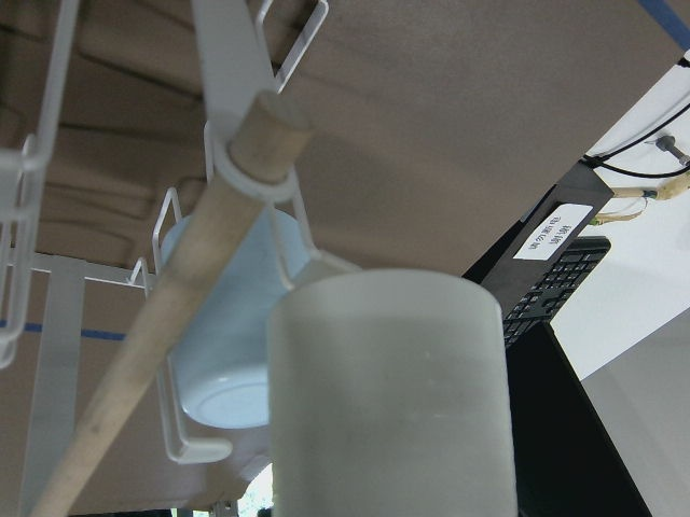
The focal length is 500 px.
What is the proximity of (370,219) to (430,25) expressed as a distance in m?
0.146

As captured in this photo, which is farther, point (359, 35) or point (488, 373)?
point (359, 35)

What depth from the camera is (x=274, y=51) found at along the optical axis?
26.2 cm

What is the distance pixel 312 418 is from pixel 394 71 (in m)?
0.230

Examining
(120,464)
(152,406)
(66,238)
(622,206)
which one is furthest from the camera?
(622,206)

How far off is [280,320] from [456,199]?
279 mm

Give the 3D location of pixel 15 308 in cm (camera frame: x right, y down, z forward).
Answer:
(-10.6, 1.7, 15.9)

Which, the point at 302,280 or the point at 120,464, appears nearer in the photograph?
the point at 302,280

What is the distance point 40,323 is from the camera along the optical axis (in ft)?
1.217

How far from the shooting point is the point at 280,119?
3.83 inches

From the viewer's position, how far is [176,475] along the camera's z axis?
635 mm

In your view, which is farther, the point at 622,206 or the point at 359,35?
the point at 622,206

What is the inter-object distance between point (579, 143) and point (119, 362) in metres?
0.356

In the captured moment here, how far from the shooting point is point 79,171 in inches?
11.28

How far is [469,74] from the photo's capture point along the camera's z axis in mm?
307

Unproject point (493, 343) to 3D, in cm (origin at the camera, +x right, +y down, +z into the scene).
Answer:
(3.9, 2.3, 13.4)

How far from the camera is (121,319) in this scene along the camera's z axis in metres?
0.390

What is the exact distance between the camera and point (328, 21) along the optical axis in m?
0.261

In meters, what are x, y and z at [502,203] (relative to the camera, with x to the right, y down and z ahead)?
(0.127, -0.044, 0.405)

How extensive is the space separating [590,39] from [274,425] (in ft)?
1.004

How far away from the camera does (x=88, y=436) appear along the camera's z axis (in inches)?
6.55

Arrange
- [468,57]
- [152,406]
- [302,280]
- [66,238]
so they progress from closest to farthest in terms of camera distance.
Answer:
[302,280] → [468,57] → [66,238] → [152,406]

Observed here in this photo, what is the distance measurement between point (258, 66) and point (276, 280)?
0.096 metres
